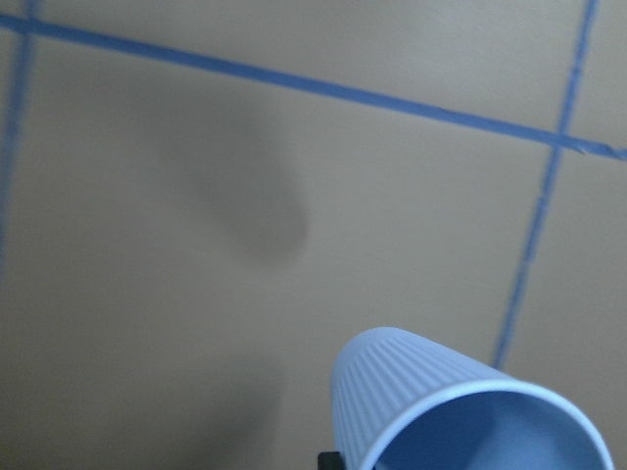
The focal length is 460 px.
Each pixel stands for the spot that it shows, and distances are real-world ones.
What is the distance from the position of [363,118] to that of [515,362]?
0.244 meters

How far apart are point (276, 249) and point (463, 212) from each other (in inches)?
6.05

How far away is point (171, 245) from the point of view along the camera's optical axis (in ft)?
1.121

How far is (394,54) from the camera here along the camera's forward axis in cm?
34.5

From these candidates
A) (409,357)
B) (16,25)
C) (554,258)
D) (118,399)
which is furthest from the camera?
(554,258)

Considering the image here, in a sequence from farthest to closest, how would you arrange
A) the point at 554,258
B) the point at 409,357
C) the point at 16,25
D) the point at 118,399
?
1. the point at 554,258
2. the point at 118,399
3. the point at 16,25
4. the point at 409,357

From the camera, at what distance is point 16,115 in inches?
12.44

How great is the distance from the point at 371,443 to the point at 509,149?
0.935 feet

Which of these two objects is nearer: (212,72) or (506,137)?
(212,72)

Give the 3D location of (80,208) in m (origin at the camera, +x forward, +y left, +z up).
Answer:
(0.330, 0.169, 0.021)

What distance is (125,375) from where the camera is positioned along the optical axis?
35.0cm

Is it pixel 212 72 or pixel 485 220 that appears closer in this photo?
pixel 212 72

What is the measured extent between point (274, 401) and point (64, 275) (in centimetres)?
18.8

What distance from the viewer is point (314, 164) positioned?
13.70 inches

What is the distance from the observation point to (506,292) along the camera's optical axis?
1.253 ft

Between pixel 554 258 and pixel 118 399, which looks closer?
pixel 118 399

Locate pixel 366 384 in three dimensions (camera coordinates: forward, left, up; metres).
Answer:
(0.196, -0.023, -0.063)

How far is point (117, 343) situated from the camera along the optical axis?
0.346 metres

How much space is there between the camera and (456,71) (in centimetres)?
35.3

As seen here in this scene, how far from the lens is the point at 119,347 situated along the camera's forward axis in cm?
34.7

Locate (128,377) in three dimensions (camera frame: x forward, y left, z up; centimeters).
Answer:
(35.1, 14.3, -10.8)

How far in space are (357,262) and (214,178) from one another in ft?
0.421

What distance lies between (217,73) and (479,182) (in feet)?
0.719
